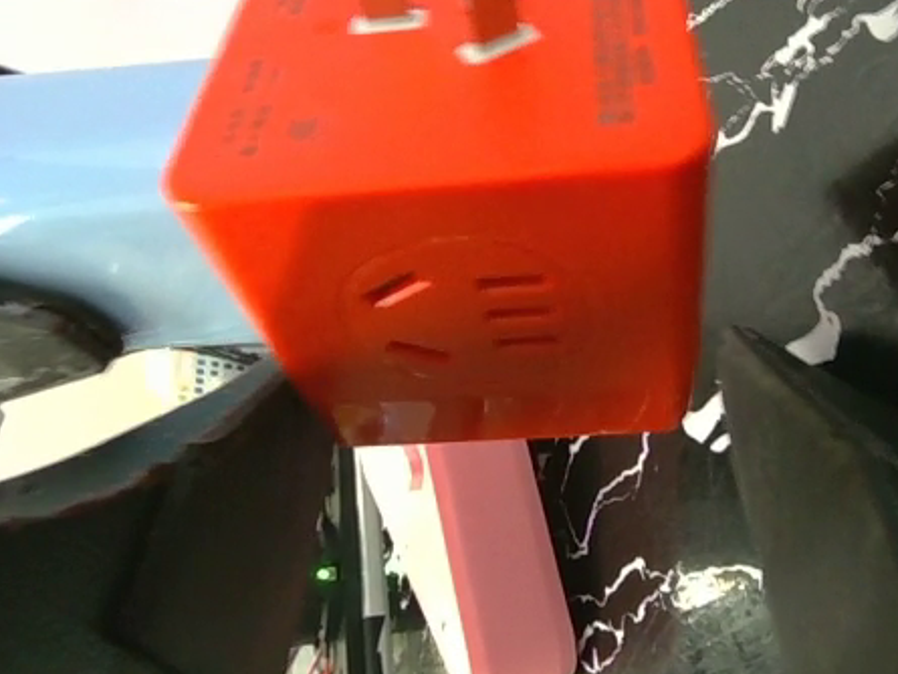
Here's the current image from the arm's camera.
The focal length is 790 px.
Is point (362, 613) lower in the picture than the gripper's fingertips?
Yes
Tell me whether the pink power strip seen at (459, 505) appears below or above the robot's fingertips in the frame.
Below
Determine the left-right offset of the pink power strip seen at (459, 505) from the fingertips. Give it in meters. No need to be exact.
Left 0.02 metres
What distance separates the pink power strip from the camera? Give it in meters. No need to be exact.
About 0.21 metres
